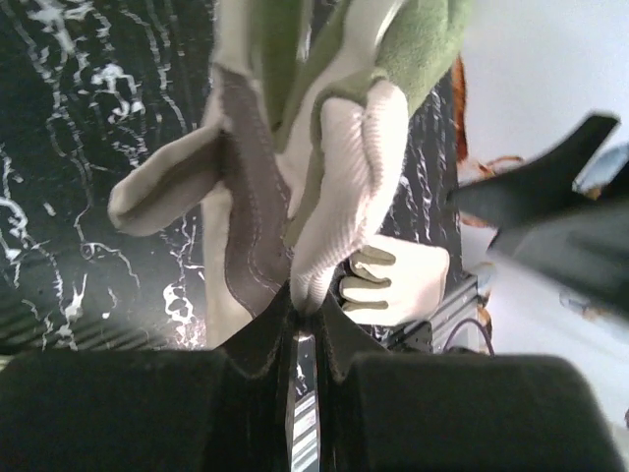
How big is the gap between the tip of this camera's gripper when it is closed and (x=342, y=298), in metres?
0.380

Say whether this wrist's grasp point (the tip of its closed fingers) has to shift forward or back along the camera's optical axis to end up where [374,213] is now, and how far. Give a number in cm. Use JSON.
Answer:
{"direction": "back", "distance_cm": 4.9}

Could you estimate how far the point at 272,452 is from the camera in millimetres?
69

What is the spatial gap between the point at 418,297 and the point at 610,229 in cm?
45.6

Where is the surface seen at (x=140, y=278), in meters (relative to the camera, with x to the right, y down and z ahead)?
(-0.146, 0.034, 0.336)

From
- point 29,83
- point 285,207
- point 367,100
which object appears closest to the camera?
point 367,100

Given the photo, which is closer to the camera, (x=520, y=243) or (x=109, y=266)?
(x=520, y=243)

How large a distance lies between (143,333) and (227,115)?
25.9cm

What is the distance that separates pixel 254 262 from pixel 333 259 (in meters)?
0.069

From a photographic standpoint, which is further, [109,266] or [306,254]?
[109,266]

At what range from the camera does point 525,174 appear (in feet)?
0.858

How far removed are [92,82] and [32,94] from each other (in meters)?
0.043

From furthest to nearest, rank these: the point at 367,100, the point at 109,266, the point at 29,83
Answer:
the point at 109,266
the point at 29,83
the point at 367,100

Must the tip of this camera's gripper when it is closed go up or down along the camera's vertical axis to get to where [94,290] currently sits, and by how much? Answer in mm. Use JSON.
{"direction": "down", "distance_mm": 23}

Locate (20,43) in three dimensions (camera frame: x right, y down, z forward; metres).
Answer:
(-0.200, -0.137, 0.266)

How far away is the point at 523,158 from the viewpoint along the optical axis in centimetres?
69.2

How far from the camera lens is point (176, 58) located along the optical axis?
0.341m

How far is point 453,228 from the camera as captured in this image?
723 mm

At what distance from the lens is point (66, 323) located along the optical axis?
0.300 meters

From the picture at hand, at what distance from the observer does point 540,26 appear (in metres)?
0.624

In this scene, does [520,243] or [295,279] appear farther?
[520,243]

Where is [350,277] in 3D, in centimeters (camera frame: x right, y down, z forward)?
(5.8, 5.2, 52.1)

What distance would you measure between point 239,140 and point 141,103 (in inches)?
8.52

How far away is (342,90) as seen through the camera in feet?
0.319

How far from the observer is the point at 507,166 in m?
0.715

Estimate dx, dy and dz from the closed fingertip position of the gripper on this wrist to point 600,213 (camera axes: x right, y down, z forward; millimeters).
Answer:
(140, -31, 31)

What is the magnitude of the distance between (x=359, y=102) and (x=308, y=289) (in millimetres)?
54
